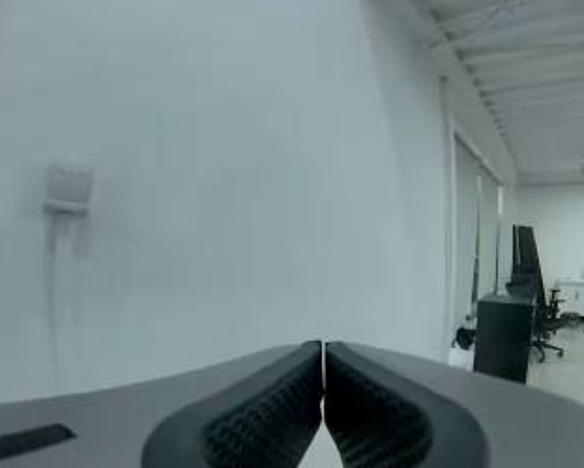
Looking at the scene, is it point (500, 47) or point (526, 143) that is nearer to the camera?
point (500, 47)

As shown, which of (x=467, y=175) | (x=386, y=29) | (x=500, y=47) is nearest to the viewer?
(x=386, y=29)

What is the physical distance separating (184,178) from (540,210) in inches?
228.00

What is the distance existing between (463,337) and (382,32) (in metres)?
2.822

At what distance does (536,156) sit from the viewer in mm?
3340

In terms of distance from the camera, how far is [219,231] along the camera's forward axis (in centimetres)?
67.8

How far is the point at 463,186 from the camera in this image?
2.687 meters

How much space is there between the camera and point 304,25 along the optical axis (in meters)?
0.818

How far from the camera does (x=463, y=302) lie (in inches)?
111.24

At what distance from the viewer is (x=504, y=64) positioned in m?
1.657

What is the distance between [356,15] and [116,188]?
1180 millimetres

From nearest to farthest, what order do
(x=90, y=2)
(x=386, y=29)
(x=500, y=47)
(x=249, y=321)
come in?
(x=90, y=2)
(x=249, y=321)
(x=386, y=29)
(x=500, y=47)

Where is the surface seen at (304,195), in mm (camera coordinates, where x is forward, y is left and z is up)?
(855, -36, 116)

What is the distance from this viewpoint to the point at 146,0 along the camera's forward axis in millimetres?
501

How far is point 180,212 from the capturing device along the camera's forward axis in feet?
2.012

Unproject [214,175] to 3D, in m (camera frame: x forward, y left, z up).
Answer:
(0.662, 0.187, 0.138)

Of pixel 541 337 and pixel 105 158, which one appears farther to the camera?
pixel 541 337

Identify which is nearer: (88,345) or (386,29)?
(88,345)

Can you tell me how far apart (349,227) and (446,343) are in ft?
4.583

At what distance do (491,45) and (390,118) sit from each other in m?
1.315

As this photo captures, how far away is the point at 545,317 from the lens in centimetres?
316.1

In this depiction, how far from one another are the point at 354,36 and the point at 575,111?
9.484 feet

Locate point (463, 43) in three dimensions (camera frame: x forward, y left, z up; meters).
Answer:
(1.565, -1.228, 1.373)
